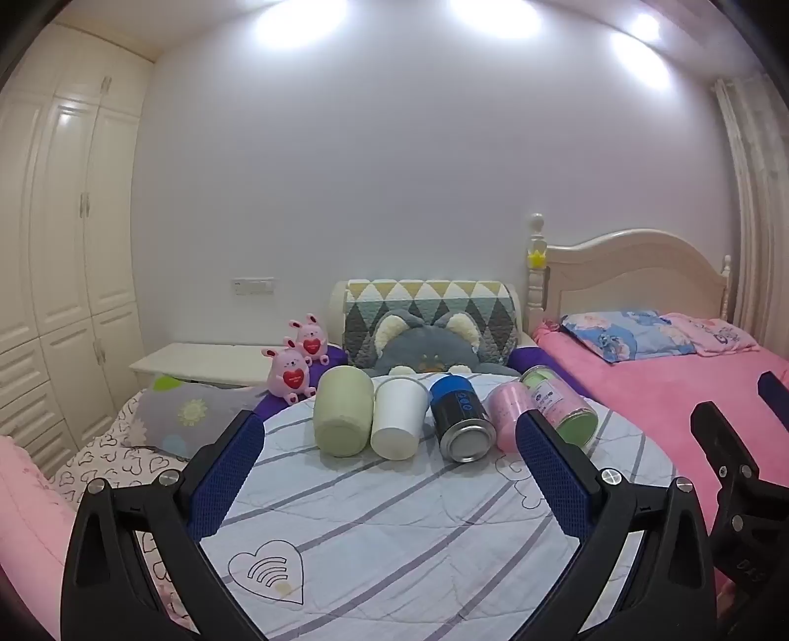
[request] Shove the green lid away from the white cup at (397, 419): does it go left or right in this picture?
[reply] right
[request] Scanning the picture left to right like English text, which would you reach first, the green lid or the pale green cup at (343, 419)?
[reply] the pale green cup
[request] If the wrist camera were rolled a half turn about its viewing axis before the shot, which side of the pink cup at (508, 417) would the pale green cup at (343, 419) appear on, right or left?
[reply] right
